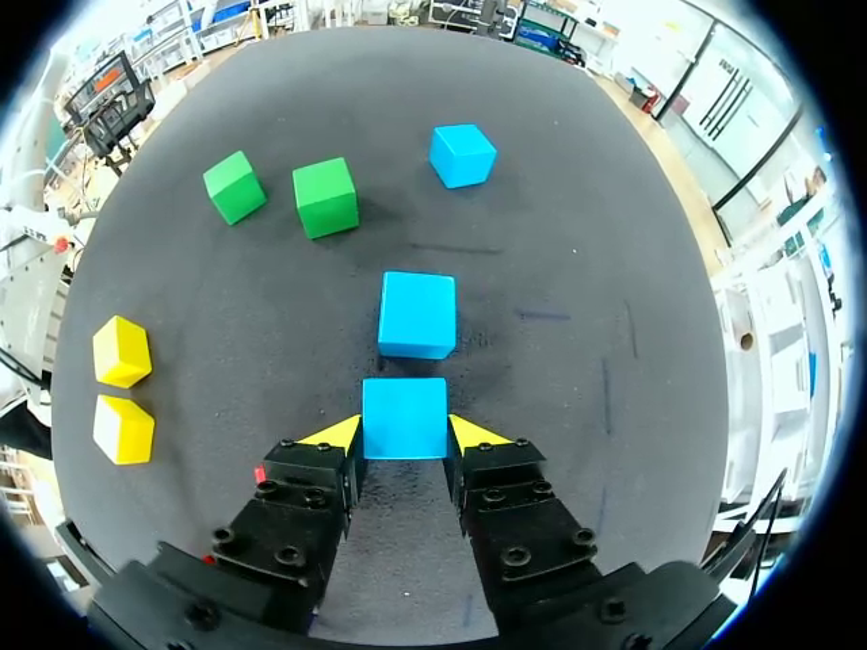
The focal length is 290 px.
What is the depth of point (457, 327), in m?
0.140
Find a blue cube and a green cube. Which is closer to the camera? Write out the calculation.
Blue cube: pixel (404, 412), depth ~ 9.9 cm
Green cube: pixel (327, 202), depth ~ 12.9 cm
Compare the depths: 9.9 < 12.9
Answer: blue cube
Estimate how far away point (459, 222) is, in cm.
16.1
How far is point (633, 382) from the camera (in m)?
0.137
